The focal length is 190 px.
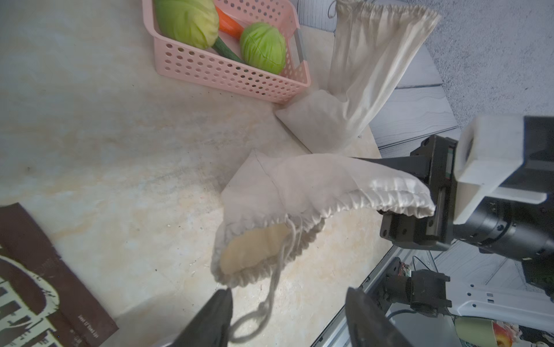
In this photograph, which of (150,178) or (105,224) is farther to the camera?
(150,178)

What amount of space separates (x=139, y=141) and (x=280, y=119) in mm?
270

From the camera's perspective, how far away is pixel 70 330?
7.79 inches

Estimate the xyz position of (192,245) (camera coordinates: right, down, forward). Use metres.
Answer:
(-0.128, 0.104, 0.294)

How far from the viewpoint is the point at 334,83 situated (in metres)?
0.426

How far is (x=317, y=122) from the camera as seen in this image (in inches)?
15.86

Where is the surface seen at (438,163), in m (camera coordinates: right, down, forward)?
(0.143, -0.008, 0.168)

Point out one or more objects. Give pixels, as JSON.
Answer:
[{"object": "soil bag", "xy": [299, 185]}, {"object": "drawstring", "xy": [270, 294]}]

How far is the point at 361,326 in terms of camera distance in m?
0.071

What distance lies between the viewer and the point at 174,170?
1.014ft

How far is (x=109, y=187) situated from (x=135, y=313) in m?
0.154

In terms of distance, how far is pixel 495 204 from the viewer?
0.163 metres

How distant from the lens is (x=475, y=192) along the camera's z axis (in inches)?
4.85

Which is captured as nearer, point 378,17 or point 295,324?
point 378,17

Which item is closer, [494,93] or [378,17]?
[378,17]

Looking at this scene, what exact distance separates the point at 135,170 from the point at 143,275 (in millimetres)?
135

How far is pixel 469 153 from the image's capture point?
11.4 cm

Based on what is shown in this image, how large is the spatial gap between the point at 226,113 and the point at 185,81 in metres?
0.082
